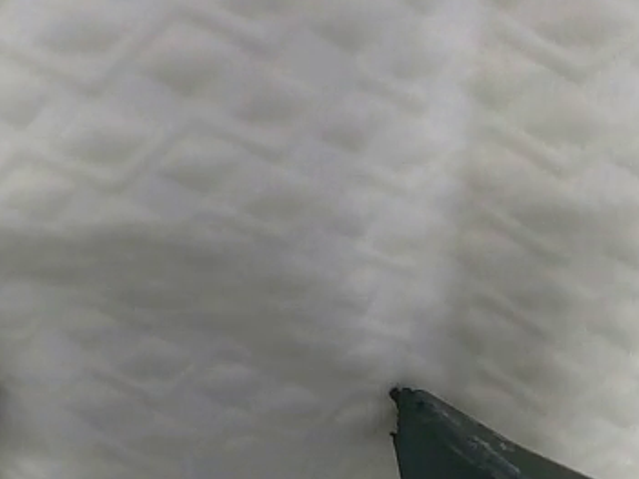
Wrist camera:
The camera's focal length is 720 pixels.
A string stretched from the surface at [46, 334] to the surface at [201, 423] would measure 35 millimetres.
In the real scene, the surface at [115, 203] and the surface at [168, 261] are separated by 14 millimetres, point to point.
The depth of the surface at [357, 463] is 147 millimetres.
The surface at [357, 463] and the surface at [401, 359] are 24 millimetres apart.
